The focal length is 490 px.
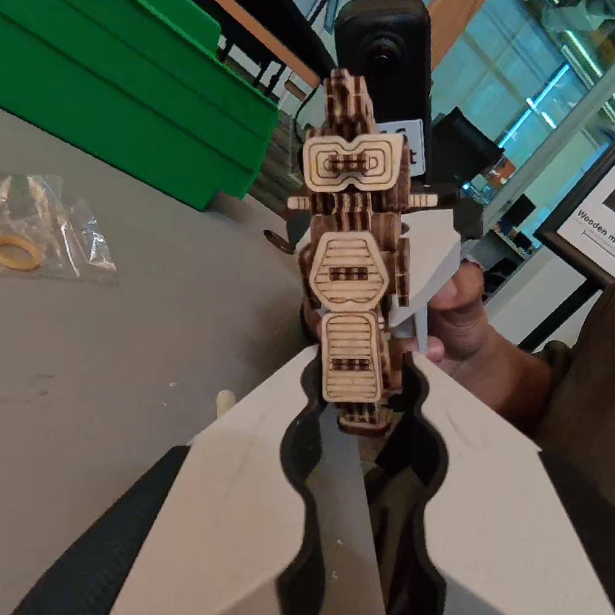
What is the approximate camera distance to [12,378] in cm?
19.3

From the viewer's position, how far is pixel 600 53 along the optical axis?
4.537 m

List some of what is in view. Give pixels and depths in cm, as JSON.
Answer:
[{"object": "worktop", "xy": [45, 445], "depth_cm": 17.6}]

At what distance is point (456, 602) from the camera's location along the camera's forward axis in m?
0.060

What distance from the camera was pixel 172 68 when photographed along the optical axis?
1.178 ft

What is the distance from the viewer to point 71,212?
27.5 centimetres

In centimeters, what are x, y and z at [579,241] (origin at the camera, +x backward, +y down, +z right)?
(-69.9, -9.3, 40.3)

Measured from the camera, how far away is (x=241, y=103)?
0.380m

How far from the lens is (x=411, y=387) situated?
0.396 ft

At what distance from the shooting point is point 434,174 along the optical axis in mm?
2383

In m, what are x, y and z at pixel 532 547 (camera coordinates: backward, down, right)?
(-0.065, 0.036, 0.034)

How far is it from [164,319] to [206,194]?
17.0cm

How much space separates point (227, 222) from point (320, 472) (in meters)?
0.266
